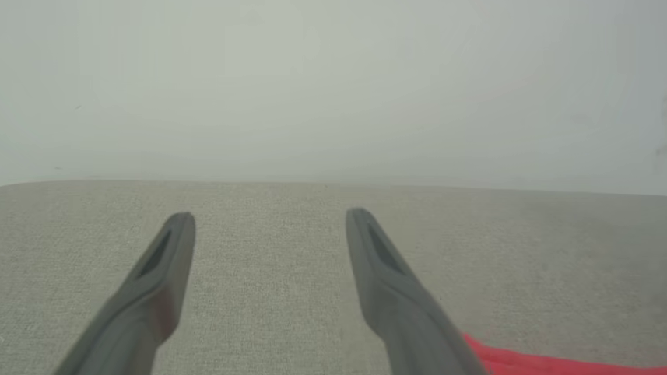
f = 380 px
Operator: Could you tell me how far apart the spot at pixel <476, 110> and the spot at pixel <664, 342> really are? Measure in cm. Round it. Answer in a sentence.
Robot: My estimate is 45 cm.
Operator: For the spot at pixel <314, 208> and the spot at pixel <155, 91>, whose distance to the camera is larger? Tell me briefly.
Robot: the spot at pixel <155, 91>
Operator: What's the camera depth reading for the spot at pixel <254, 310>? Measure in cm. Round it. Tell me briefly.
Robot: Approximately 29 cm.
